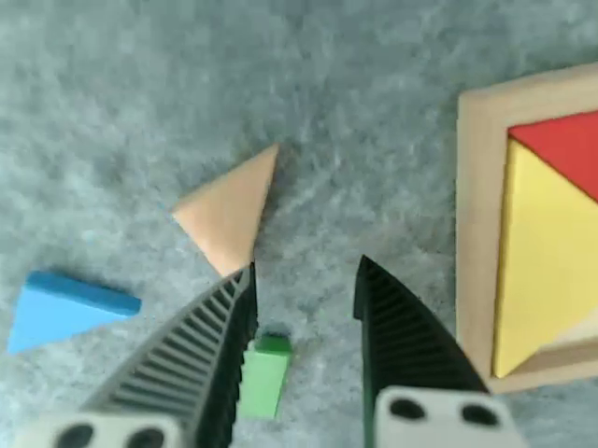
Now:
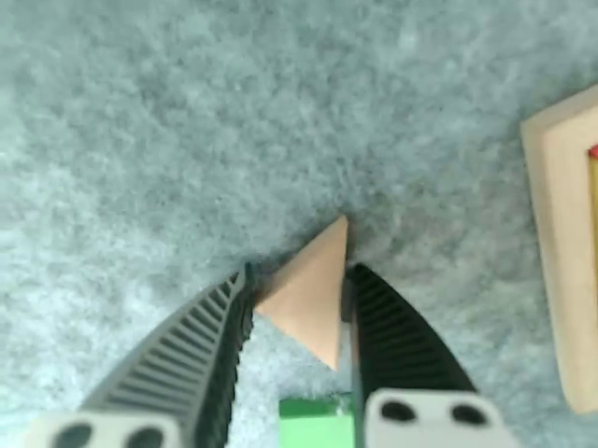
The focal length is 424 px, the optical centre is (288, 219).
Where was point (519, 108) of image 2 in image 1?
[460, 81]
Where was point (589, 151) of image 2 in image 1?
[510, 133]
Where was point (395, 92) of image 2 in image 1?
[359, 34]
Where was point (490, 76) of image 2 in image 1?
[441, 43]
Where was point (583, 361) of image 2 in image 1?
[474, 345]
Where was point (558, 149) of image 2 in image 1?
[484, 124]
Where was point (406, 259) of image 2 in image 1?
[341, 203]
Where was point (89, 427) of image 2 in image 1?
on the gripper
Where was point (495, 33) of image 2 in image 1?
[452, 3]
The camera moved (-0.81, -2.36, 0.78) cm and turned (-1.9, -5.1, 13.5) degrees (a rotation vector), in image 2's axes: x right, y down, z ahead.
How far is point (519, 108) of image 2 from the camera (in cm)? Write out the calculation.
Same point in image 1: (460, 81)
Lens distortion: small
Without the rotation = (460, 81) rotated by (1.9, 5.1, -13.5) degrees = (467, 17)
Disparity in y = 17 - 108 = -91 px
Pixels from centre = 17 - 219 = -202 px
Depth = (focal length × move down - pixels from centre × move ahead) / disparity = (424 × (-2.36) - (-202) × 0.78) / (-91) = (-1000.64 - (-157.56)) / (-91) = -843.08 / (-91) = 9.3 cm
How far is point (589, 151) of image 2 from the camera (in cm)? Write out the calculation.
Same point in image 1: (510, 133)
Lens distortion: small
Without the rotation = (510, 133) rotated by (1.9, 5.1, -13.5) degrees = (532, 56)
Disparity in y = 56 - 151 = -95 px
Pixels from centre = 56 - 219 = -163 px
Depth = (focal length × move down - pixels from centre × move ahead) / disparity = (424 × (-2.36) - (-163) × 0.78) / (-95) = (-1000.64 - (-127.14)) / (-95) = -873.5 / (-95) = 9.2 cm
